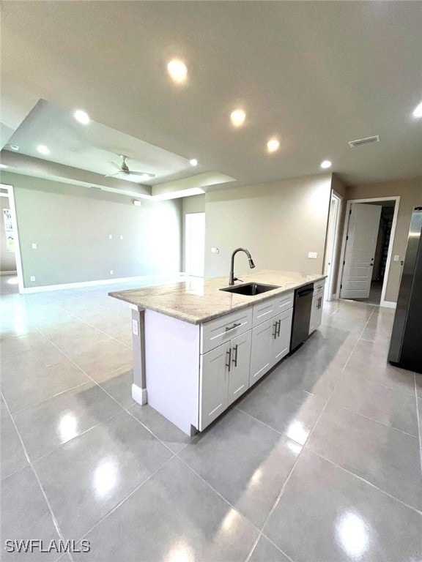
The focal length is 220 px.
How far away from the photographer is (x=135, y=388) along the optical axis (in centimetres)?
190

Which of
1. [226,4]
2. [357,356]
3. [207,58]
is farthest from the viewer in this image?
[357,356]

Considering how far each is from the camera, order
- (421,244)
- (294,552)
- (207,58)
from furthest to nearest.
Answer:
(421,244) > (207,58) > (294,552)

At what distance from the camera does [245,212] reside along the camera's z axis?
543 cm

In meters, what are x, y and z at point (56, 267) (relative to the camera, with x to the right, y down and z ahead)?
(-4.01, -0.35, 5.77)

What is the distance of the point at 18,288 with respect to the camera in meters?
5.67

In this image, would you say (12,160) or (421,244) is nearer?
(421,244)

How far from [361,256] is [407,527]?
538 cm

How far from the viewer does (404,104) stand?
82.3 inches

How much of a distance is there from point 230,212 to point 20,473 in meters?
5.52

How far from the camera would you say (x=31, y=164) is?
15.6 feet

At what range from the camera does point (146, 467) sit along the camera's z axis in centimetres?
134

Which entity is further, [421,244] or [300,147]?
[300,147]

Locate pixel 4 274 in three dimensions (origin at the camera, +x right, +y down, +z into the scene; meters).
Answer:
(-7.17, -0.24, 7.70)

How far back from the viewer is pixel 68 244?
5.89 metres

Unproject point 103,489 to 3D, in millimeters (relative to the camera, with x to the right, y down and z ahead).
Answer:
(-584, 1138, 1208)

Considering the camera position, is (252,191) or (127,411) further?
(252,191)

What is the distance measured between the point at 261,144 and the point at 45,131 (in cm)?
335

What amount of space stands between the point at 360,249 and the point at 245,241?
275 cm

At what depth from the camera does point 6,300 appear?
15.7ft

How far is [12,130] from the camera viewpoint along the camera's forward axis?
2.99 m

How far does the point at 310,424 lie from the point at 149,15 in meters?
2.96

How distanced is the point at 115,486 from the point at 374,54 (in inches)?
128
